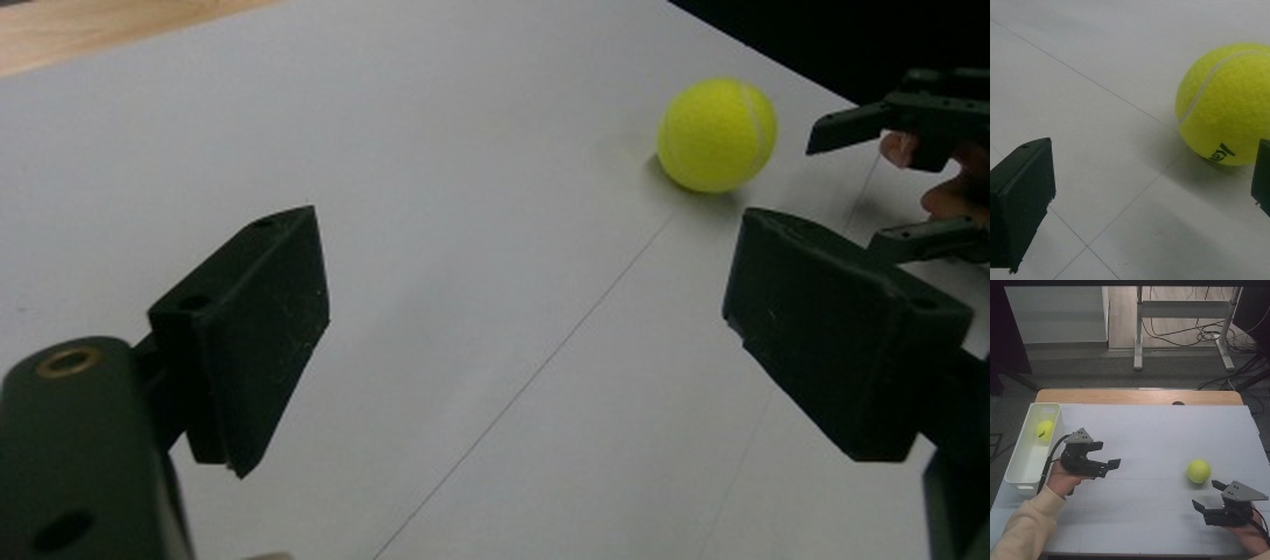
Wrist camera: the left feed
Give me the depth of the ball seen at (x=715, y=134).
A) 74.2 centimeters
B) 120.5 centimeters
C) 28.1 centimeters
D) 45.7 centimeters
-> C)
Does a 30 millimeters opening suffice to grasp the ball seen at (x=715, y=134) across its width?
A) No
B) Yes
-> A)
